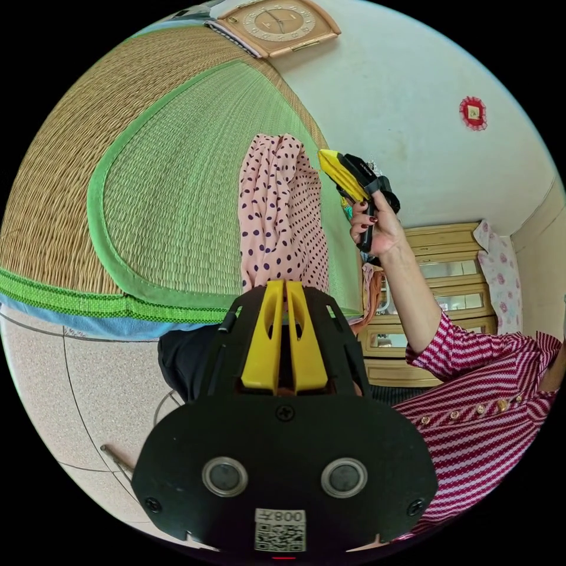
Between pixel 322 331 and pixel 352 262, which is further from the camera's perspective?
pixel 352 262

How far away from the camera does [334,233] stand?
65.7cm

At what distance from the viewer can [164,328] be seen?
13.9 centimetres

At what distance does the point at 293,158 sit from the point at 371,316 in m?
1.704

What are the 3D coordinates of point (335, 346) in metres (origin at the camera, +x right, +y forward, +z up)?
(0.024, 0.075, -0.029)

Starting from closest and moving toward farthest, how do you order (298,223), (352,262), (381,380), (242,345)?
(242,345), (298,223), (352,262), (381,380)

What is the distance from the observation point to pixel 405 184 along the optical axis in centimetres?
103.4

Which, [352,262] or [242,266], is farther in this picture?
[352,262]

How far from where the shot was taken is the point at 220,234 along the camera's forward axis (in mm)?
179

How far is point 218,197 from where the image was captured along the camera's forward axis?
17.9 centimetres

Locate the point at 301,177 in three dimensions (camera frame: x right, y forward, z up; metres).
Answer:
(0.038, 0.341, 0.262)

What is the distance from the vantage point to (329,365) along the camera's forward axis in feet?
0.220

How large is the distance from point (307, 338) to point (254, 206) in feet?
0.609

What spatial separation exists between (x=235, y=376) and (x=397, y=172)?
5.171 ft

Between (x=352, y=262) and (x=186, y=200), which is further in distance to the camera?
(x=352, y=262)

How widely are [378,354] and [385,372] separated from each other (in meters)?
0.235

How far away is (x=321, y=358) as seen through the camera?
0.071m

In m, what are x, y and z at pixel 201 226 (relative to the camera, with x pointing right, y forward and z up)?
(-0.091, 0.159, 0.066)

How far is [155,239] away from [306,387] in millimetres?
159

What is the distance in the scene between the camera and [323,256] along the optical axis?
39.2 centimetres

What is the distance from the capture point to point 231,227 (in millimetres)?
194

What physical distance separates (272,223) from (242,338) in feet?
0.566

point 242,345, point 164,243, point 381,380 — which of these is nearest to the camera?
point 242,345
